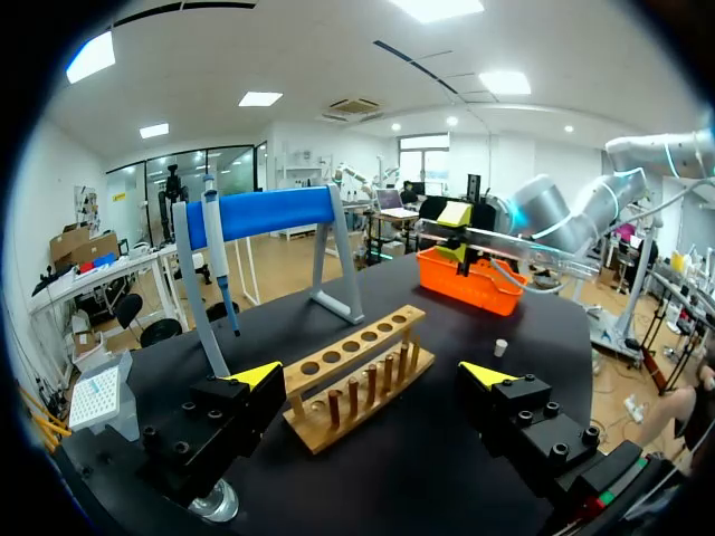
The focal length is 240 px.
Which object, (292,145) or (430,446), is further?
(292,145)

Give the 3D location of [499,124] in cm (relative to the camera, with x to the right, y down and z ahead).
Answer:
(254.1, -302.9, 336.6)

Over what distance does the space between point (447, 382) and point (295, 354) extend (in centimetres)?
25.5

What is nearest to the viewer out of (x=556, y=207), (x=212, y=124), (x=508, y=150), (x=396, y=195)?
(x=556, y=207)

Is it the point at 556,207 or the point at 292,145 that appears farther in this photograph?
the point at 292,145

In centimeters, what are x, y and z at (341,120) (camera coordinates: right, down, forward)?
(-56.8, -324.2, 400.0)

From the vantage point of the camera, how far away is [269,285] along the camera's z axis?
250.8 cm

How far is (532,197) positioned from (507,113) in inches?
161.46

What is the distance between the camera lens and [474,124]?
12.312 feet

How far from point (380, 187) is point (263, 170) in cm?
341.2

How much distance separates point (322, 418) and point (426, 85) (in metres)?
3.77

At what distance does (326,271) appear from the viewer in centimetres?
284.5

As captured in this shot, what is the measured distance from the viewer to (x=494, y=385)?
0.221 feet

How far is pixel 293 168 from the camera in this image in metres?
4.22

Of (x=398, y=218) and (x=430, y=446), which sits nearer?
(x=430, y=446)

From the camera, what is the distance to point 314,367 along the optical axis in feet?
0.84

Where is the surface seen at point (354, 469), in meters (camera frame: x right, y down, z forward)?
(-0.016, 0.209, 0.199)

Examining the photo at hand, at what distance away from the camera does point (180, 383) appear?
0.27m

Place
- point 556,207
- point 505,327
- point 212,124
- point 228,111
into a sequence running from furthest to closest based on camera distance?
point 212,124
point 228,111
point 505,327
point 556,207

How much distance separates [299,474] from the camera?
0.19 metres

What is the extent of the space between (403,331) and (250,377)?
0.26 metres

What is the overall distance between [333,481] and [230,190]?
615.2 cm

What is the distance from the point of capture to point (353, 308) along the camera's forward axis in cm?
47.3
